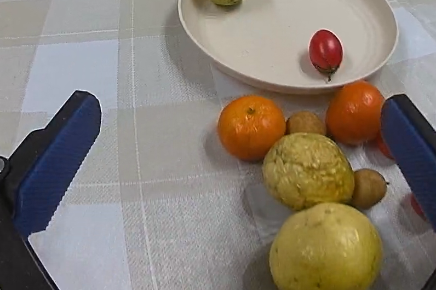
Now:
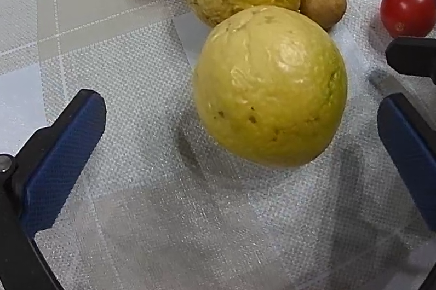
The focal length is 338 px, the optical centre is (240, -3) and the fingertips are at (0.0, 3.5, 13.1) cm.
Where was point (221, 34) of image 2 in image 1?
[301, 226]
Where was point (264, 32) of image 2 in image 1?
[334, 229]
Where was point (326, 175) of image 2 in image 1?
out of view
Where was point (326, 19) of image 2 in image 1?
[369, 203]
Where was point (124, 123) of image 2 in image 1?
[198, 266]
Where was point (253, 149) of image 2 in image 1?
out of view
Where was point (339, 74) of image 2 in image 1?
[379, 258]
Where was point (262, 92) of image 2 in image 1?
[328, 269]
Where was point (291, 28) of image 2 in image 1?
[352, 227]
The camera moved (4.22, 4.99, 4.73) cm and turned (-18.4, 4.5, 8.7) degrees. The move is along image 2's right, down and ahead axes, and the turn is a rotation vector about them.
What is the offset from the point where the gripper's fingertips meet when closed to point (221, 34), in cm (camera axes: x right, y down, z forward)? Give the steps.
Same point in image 1: (301, 226)
Lens distortion: too large to triangulate
Estimated depth ~ 12.8 cm
Right of the camera = (x - centre x) * depth / focal length = (221 - 240) * 12.8 / 338 = -0.7 cm
Down from the camera = (y - centre y) * depth / focal length = (34 - (-3)) * 12.8 / 338 = 1.4 cm
From the fingertips = (right, down, depth) - fingertips = (-0.7, 1.4, 12.8) - (0.0, 3.5, 13.1) = (-0.7, -2.1, -0.3) cm
Between the fingers? no
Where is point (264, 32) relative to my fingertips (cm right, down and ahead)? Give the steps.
Same point in image 1: (334, 229)
Lens distortion: too large to triangulate
Estimated depth ~ 12.1 cm
Right of the camera = (x - centre x) * depth / focal length = (264 - 240) * 12.1 / 338 = 0.9 cm
Down from the camera = (y - centre y) * depth / focal length = (32 - (-3)) * 12.1 / 338 = 1.3 cm
From the fingertips = (right, down, depth) - fingertips = (0.9, 1.3, 12.1) - (0.0, 3.5, 13.1) = (0.9, -2.2, -1.0) cm
Between the fingers? no
